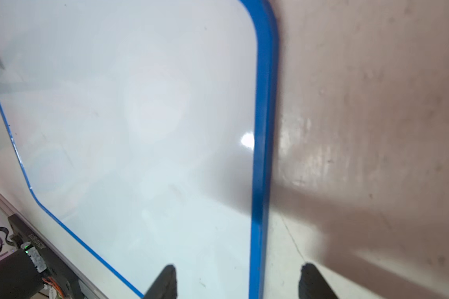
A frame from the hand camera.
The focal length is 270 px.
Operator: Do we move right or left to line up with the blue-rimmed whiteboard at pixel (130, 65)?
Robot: left
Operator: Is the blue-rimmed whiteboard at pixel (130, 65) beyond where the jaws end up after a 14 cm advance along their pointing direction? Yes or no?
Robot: no
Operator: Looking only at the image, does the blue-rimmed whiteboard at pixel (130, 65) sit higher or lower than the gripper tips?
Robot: higher
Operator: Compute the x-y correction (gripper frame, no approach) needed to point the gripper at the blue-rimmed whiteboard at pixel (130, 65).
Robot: left by 5.5 cm, up by 5.6 cm
